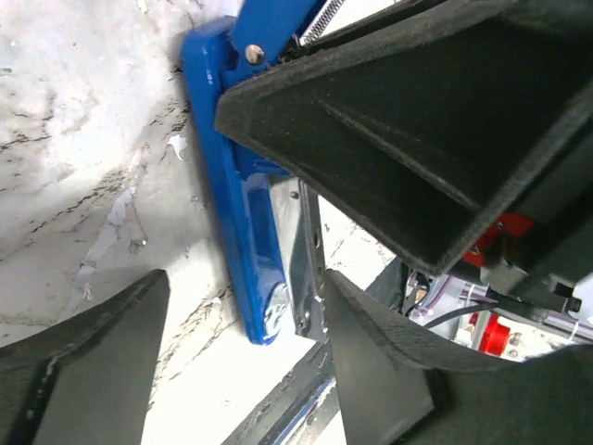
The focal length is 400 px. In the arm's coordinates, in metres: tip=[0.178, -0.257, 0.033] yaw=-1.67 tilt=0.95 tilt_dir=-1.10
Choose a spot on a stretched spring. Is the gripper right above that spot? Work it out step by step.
Stretched spring: pixel (315, 34)
Where the gripper would land: (196, 256)
Gap right in the picture ≈ 0.014 m
Gap up in the picture ≈ 0.082 m
Picture right, in the arm's axes = (cos(yaw), sin(yaw)) = (cos(-1.67), sin(-1.67)) = (-0.099, -0.995)
Picture up, in the arm's axes = (-sin(yaw), cos(yaw)) = (0.995, -0.099)
Move = gap right · picture right + gap up · picture up = 0.014 · (-0.099, -0.995) + 0.082 · (0.995, -0.099) = (0.080, -0.022) m
New position = tip + move = (0.178, -0.257) + (0.080, -0.022) = (0.258, -0.279) m
Distance to move = √(0.080² + (-0.022)²) = 0.083 m
Lined up (within 0.02 m)? 0.083 ≥ 0.02, so no
